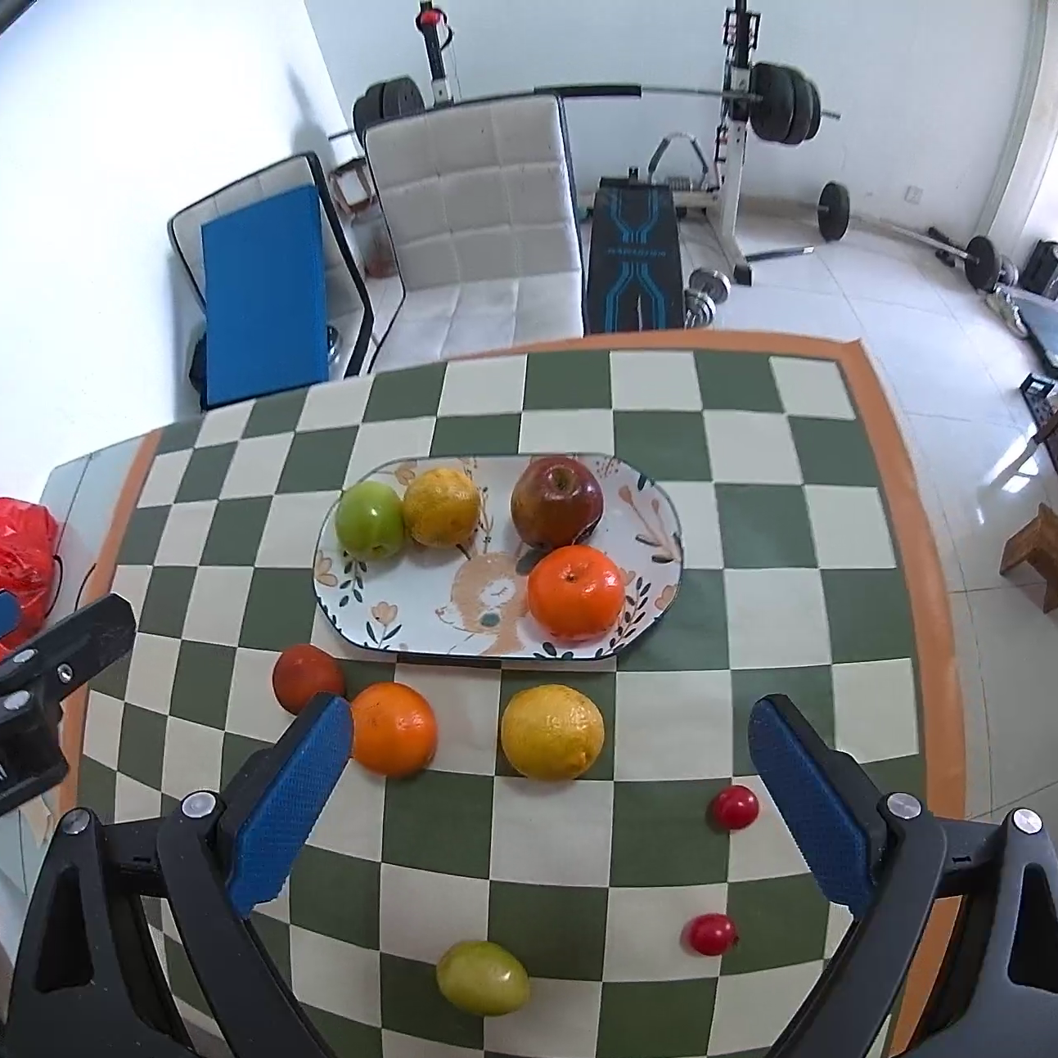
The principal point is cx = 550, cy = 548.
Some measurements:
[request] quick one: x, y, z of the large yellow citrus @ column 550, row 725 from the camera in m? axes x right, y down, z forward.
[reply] (0.001, 0.095, 0.271)
